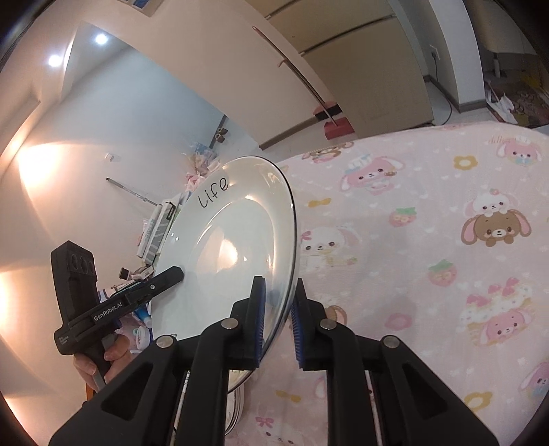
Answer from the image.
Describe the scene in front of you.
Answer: A white plate with a word handwritten on it is tilted up above a pale pink surface printed with cartoon animals and strawberries. Black gripper parts reach in from the bottom, and a hand holds a black device at the left. Behind them are pale walls, a light floor and a long-handled tool with a red end.
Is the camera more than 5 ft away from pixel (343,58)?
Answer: no
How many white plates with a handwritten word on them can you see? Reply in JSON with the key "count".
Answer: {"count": 1}
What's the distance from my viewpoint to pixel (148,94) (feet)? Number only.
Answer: 6.9
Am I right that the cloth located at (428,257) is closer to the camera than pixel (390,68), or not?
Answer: yes
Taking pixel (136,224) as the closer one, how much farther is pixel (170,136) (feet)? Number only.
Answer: 1.5
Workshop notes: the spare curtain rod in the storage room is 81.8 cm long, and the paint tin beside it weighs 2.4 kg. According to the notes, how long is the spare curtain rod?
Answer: 81.8 cm
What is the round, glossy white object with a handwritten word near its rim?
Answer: It is a white plate.
